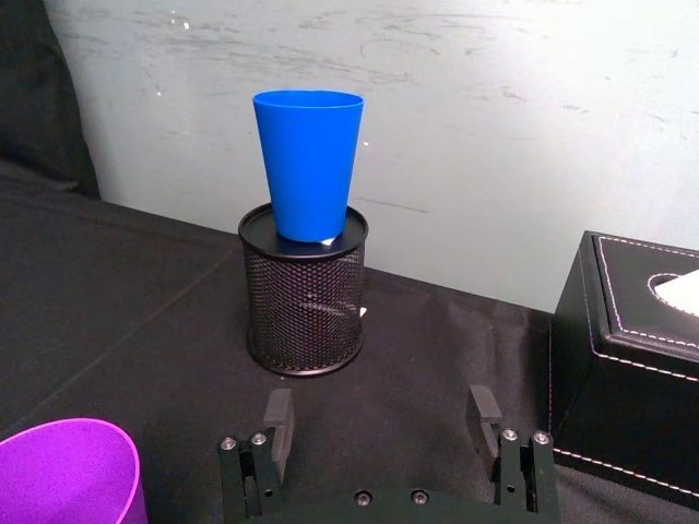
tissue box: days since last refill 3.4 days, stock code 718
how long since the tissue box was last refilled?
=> 3.4 days
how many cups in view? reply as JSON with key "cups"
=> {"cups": 2}
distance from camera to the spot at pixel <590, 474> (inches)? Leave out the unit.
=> 9.6
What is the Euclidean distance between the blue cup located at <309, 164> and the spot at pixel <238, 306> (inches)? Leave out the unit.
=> 6.9
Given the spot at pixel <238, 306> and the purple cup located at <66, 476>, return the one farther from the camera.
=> spot at pixel <238, 306>
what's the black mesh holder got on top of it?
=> A blue cup is sitting on top of the black mesh holder.
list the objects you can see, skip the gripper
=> There's a blue cup, a black mesh holder, a purple cup and a black tissue box with white stitching.
